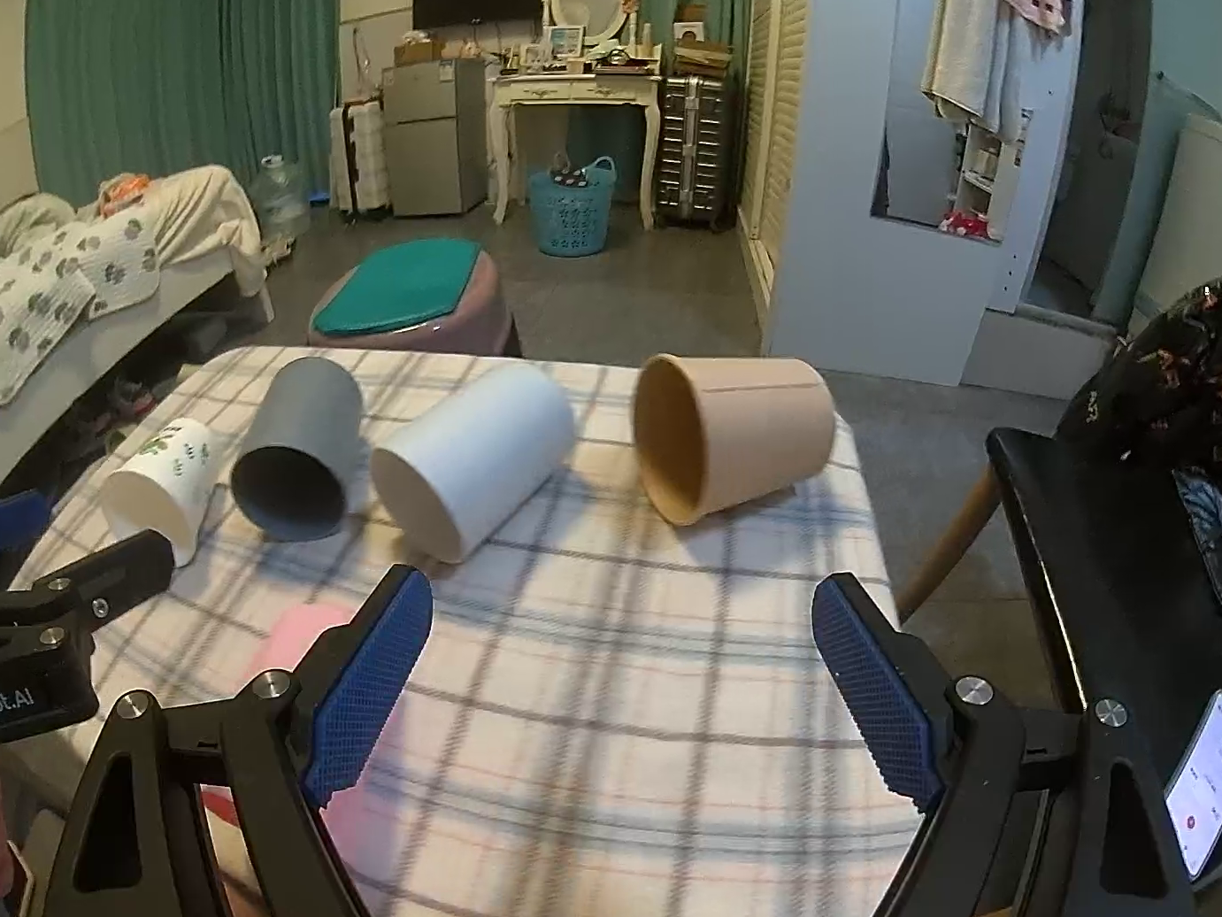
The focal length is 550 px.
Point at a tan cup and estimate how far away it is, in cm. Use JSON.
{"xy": [725, 431], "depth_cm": 24.9}
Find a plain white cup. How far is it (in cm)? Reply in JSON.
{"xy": [449, 474], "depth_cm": 23.6}
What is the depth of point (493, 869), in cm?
14.9
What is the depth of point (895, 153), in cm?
107.8
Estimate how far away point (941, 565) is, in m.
0.563
